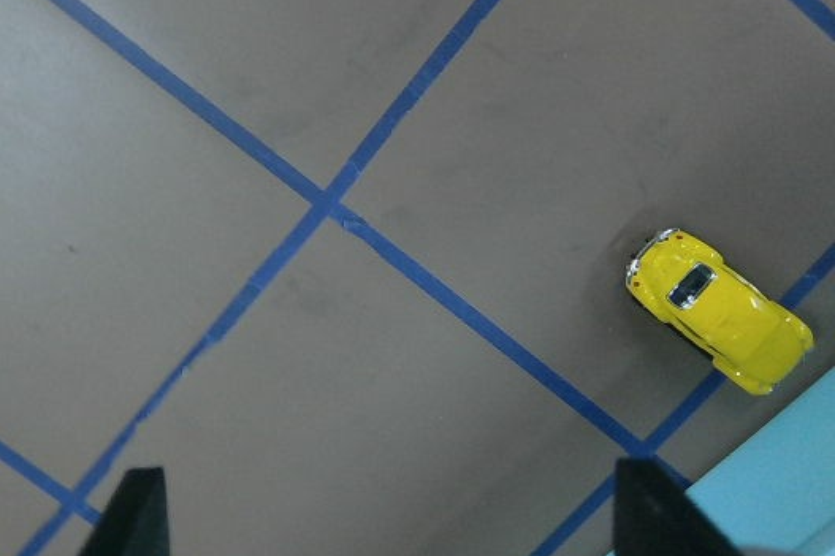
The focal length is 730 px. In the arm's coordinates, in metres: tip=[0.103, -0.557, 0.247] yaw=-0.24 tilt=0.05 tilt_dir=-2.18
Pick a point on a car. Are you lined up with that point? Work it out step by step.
Car: pixel (756, 341)
Spot straight below the gripper: (363, 253)
Gap right in the image ≈ 0.205 m
Gap up in the image ≈ -0.042 m
Image right, in the arm's axes = (cos(yaw), sin(yaw)) = (cos(-0.24), sin(-0.24)) = (0.971, -0.238)
Image up, in the arm's axes = (-sin(yaw), cos(yaw)) = (0.238, 0.971)
Move = gap right × image right + gap up × image up = 0.205 × (0.971, -0.238) + (-0.042) × (0.238, 0.971) = (0.189, -0.090) m
Goal = tip + move = (0.103, -0.557) + (0.189, -0.090) = (0.292, -0.647) m
Distance to move = √(0.189² + (-0.090)²) = 0.209 m
Lined up (within 0.02 m)? 0.209 ≥ 0.02, so no
